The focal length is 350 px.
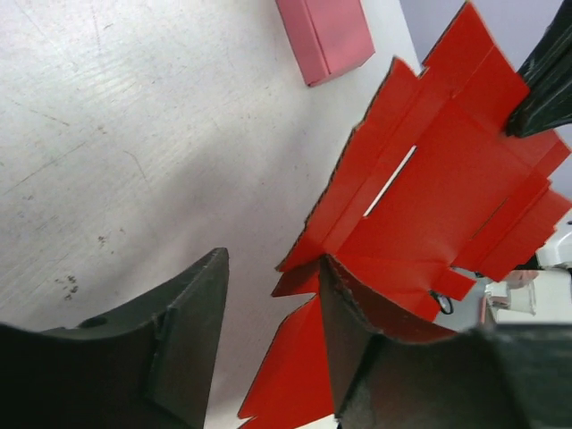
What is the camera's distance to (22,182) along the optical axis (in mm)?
154

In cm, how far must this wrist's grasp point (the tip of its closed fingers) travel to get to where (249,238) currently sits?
11.2

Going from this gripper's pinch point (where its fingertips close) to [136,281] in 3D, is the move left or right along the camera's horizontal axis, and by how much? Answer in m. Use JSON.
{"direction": "left", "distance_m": 0.075}

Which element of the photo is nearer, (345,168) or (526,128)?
(345,168)

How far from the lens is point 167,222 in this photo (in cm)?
20.8

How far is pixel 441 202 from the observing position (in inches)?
6.86

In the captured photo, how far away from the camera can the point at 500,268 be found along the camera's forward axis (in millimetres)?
241

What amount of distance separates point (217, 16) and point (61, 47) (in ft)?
0.397

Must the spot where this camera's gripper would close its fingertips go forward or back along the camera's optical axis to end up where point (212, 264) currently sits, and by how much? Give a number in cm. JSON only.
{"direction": "back", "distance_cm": 2.7}

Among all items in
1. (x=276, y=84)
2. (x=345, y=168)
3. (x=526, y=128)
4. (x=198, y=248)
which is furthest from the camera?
(x=276, y=84)

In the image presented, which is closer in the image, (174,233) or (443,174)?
(443,174)

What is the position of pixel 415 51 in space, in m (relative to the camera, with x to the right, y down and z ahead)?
(0.240, -0.306, 0.638)

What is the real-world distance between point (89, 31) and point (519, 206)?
265 mm

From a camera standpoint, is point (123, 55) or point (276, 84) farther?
point (276, 84)

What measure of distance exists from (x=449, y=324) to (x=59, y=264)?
2.027 feet

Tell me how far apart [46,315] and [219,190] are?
0.122 m

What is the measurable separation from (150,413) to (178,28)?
0.751 feet

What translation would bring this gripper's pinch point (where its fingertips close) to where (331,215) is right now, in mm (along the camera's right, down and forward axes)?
(23, -18, -15)

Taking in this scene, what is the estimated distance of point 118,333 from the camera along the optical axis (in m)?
0.062

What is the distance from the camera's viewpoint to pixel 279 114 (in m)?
0.299

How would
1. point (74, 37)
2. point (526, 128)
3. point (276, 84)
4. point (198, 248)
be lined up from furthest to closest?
point (276, 84) > point (198, 248) > point (74, 37) > point (526, 128)

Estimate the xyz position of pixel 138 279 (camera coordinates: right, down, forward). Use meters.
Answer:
(-0.079, 0.033, 0.191)

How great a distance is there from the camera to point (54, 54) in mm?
169

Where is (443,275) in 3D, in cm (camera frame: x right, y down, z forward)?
(10.5, 3.8, 23.1)

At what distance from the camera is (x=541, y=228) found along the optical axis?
0.227 meters

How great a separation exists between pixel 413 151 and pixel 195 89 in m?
0.157

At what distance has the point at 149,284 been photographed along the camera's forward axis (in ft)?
0.643
